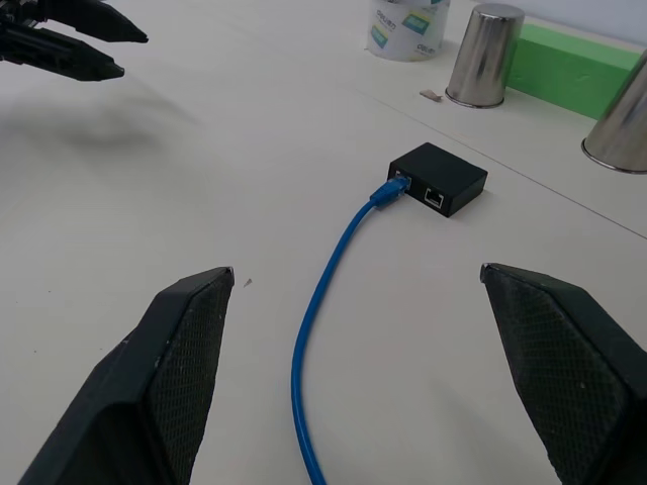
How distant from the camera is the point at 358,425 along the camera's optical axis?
0.16 meters

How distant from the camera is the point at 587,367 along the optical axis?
6.4 cm

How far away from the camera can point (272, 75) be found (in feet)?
1.40

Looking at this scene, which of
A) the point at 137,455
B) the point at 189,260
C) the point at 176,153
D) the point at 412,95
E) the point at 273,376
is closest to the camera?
the point at 137,455

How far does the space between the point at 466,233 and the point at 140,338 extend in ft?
0.73

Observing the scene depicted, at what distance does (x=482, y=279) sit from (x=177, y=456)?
0.266ft

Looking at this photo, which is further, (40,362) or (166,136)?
(166,136)

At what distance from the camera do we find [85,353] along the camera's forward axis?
0.19 metres

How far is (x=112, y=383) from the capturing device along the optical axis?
59 mm

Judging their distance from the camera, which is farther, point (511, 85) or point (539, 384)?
point (511, 85)

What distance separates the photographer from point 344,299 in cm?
21.1

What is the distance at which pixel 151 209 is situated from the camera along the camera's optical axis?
262mm

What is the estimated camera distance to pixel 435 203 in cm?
26.2

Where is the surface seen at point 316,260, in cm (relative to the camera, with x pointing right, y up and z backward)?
(-0.1, -1.0, -23.3)

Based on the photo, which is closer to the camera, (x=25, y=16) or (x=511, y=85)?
(x=25, y=16)

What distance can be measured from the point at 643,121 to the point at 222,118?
325mm

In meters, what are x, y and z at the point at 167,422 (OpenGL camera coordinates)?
(-0.024, -0.029, -0.063)

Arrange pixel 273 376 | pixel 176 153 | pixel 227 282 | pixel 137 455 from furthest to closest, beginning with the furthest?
1. pixel 176 153
2. pixel 273 376
3. pixel 227 282
4. pixel 137 455

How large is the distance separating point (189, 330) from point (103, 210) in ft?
0.74

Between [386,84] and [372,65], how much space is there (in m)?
0.05

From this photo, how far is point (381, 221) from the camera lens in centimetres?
25.7

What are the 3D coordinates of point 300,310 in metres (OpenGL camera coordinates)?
(-0.009, -0.035, -0.207)
